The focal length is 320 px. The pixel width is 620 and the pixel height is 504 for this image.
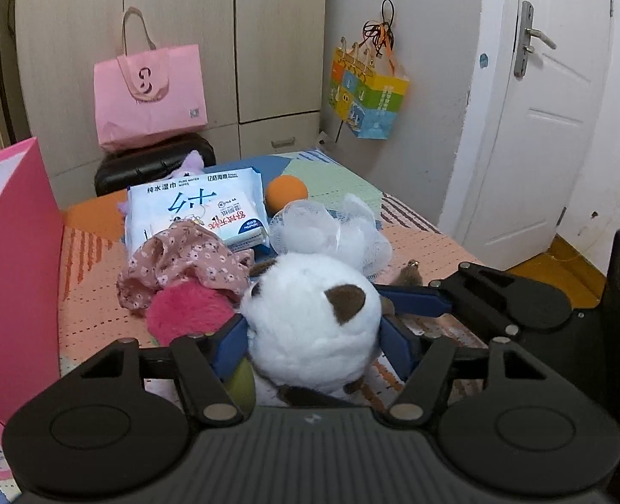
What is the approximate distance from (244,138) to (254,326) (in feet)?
3.410

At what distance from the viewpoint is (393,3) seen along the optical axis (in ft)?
2.188

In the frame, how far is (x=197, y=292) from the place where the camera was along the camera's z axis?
17.0 cm

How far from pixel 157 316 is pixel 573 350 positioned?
0.215 m

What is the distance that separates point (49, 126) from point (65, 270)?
78.4 centimetres

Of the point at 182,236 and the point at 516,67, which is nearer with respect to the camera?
the point at 182,236

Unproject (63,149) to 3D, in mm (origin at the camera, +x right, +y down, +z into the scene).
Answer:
(-749, -306, 712)

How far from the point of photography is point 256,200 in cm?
26.9

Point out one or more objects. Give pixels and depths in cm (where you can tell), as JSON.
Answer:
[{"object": "patterned tabletop", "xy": [427, 247], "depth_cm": 28.4}, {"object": "orange ball", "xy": [286, 189], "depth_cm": 28.4}, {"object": "white plush toy", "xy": [312, 320], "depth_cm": 13.3}, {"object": "wet wipes pack", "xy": [197, 209], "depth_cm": 22.7}, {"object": "hot-pink fuzzy ball", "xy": [189, 311], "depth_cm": 16.0}, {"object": "white mesh bath pouf", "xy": [333, 234]}]

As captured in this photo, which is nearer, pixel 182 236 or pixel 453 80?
pixel 182 236

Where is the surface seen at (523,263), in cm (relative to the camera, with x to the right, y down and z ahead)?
(100.8, 5.7, 125.3)

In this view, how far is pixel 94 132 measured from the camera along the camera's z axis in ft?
2.449

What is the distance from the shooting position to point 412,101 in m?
0.749

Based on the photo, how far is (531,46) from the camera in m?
0.532

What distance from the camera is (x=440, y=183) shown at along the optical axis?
763 millimetres

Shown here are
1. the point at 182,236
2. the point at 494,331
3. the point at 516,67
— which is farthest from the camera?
the point at 516,67

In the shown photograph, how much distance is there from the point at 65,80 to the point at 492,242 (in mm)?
1473

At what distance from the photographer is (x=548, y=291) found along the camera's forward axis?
0.145 m
